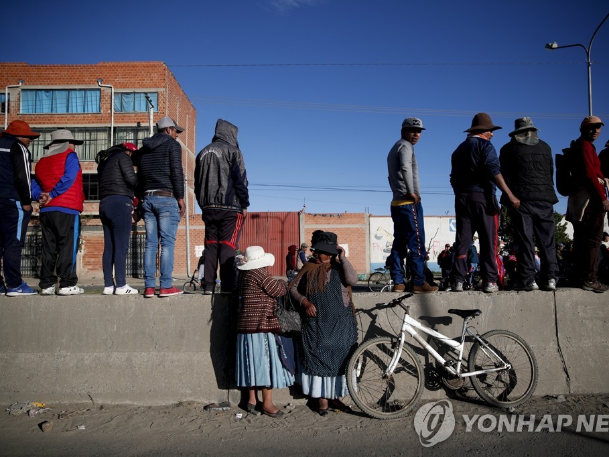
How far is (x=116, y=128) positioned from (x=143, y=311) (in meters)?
29.2

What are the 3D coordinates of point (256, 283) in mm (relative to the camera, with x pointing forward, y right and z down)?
(4512, -483, 549)

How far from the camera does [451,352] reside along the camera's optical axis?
189 inches

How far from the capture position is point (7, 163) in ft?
16.8

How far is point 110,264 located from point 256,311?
1.90 meters

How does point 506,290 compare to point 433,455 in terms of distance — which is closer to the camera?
point 433,455

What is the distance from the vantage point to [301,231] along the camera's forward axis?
28949mm

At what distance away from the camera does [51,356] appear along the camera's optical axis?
487 centimetres

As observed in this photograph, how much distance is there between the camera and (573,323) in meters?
5.06

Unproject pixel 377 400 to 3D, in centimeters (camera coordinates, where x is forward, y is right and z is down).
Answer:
(460, 75, 177)

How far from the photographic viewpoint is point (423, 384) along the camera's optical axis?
4.52 m

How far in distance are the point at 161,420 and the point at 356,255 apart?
25.2m

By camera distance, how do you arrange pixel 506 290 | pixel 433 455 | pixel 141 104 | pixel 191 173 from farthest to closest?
pixel 191 173 > pixel 141 104 > pixel 506 290 > pixel 433 455

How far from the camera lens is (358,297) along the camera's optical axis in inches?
195

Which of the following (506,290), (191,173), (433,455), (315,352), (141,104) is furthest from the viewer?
(191,173)

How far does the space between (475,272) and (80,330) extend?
32.0 feet

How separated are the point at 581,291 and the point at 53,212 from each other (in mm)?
6095

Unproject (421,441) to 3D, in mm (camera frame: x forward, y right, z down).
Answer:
(3915, 1032, 1876)

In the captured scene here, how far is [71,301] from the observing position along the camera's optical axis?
4916 mm

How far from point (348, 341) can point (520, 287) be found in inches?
87.4

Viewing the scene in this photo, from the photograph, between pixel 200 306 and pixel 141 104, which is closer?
pixel 200 306

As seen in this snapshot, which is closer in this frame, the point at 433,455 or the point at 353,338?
the point at 433,455

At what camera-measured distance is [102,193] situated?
16.9 feet
